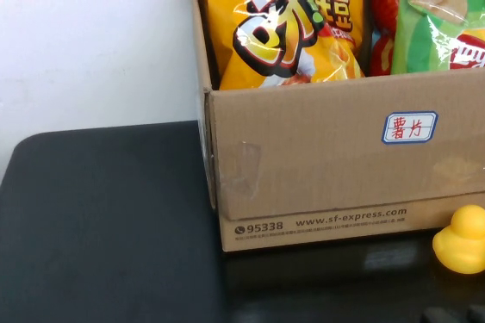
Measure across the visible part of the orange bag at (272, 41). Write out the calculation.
Physical size ≈ 12.7 cm
Endpoints: (214, 45), (351, 37)
Size in the image = √((351 − 214)² + (45 − 37)²) = 137 px
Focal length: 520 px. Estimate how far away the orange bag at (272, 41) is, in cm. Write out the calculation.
Distance = focal length × physical size / size in the image = 520 × 12.7 / 137 = 48.2 cm
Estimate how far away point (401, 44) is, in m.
0.433
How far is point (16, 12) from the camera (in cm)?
53.4
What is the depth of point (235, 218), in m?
0.423
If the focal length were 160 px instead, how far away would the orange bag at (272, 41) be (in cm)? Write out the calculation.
Distance = focal length × physical size / size in the image = 160 × 12.7 / 137 = 14.8 cm
